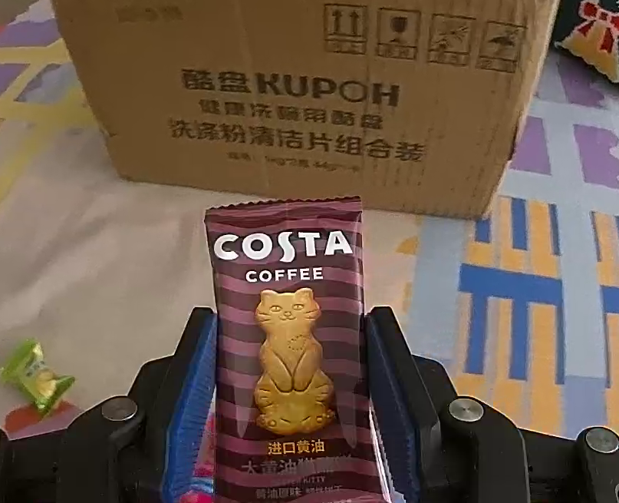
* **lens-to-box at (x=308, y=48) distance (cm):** 18.2
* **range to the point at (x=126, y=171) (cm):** 28.0
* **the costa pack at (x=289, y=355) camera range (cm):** 11.2
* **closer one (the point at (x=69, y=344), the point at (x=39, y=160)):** point at (x=69, y=344)
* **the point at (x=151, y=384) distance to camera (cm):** 8.8
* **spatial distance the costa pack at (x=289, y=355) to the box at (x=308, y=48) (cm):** 12.9
